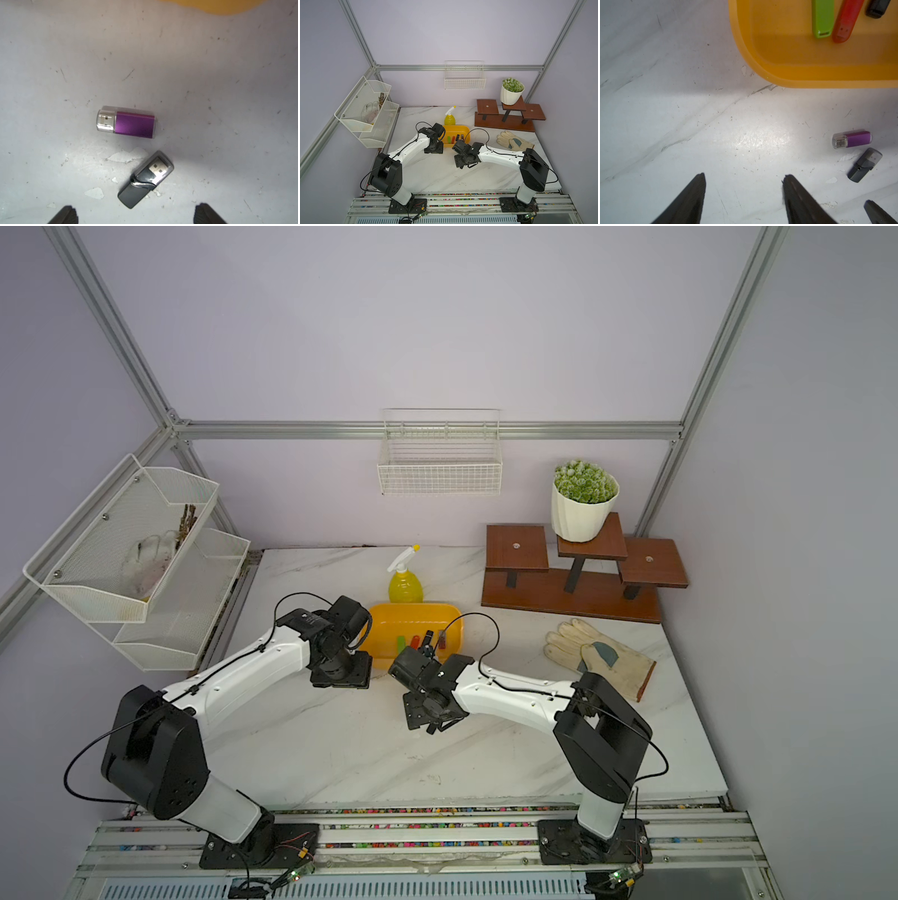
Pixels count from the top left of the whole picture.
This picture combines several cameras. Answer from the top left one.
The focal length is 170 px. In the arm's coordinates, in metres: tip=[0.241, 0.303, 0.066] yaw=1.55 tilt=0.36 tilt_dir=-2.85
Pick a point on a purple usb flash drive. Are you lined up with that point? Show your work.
Purple usb flash drive: pixel (127, 125)
Going straight down, the gripper lands at: (141, 176)
Offset right in the picture ≈ -0.012 m
Offset up in the picture ≈ 0.042 m
Picture right, in the arm's axes = (cos(yaw), sin(yaw)) = (cos(1.55), sin(1.55)) = (0.021, 1.000)
Picture up, in the arm's axes = (-sin(yaw), cos(yaw)) = (-1.000, 0.021)
Move = offset right × picture right + offset up × picture up = -0.012 × (0.021, 1.000) + 0.042 × (-1.000, 0.021) = (-0.042, -0.011) m
Goal = tip + move = (0.241, 0.303) + (-0.042, -0.011) = (0.199, 0.292) m
Distance to move = √((-0.042)² + (-0.011)²) = 0.043 m
Lined up (within 0.02 m)? 0.043 ≥ 0.02, so no
